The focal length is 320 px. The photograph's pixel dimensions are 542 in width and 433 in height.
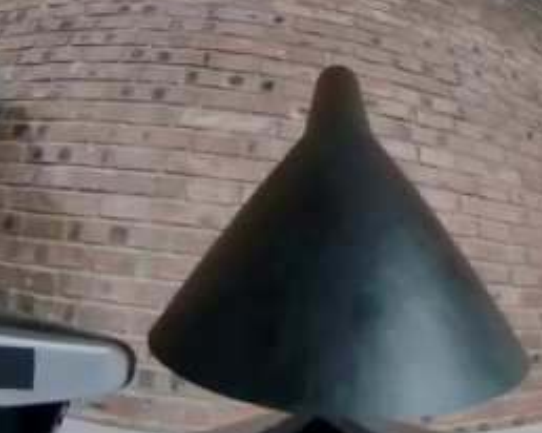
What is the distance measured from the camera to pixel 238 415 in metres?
0.59

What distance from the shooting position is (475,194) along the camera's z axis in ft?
2.47

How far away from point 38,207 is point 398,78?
0.98 metres

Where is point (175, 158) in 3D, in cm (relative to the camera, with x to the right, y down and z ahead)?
(-21.8, -13.2, 72.2)

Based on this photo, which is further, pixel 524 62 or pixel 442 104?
pixel 524 62

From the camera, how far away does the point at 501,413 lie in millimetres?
598

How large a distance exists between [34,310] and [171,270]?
0.33m

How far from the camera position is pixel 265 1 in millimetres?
869

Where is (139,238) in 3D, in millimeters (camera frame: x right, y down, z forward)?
(-283, 44, 673)

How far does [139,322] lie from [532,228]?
1061 mm

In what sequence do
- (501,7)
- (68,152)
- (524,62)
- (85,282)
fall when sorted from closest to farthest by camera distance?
(85,282)
(68,152)
(524,62)
(501,7)

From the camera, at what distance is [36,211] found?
2.220ft

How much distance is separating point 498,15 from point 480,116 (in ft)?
2.00

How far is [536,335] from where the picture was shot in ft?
2.16

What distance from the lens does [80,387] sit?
0.14 metres

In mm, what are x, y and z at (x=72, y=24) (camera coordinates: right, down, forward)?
(-598, -569, 822)

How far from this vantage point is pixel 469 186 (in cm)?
75.8

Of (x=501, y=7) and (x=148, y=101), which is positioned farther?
(x=501, y=7)

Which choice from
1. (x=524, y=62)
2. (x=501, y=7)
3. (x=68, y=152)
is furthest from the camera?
(x=501, y=7)

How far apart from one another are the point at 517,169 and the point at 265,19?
0.87 metres

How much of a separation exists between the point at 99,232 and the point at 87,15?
0.67m

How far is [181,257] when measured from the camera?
0.67m

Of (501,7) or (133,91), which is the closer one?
(133,91)
